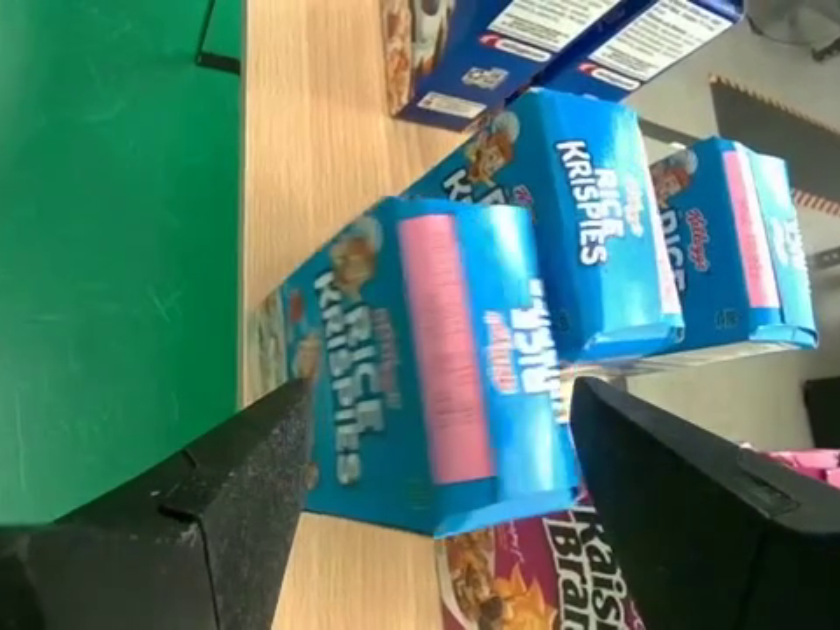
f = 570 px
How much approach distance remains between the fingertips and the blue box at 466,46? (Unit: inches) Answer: 6.1 inches
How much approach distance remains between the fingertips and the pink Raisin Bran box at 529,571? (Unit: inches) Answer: 2.0 inches
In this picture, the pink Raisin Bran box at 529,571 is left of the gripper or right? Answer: right
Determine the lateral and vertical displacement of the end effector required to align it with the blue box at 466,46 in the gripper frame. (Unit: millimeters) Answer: right by 15 millimeters / up by 75 millimeters
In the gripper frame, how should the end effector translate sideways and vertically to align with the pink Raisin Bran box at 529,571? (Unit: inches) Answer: right by 1.3 inches / down by 3.6 inches
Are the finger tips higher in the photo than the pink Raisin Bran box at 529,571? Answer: yes
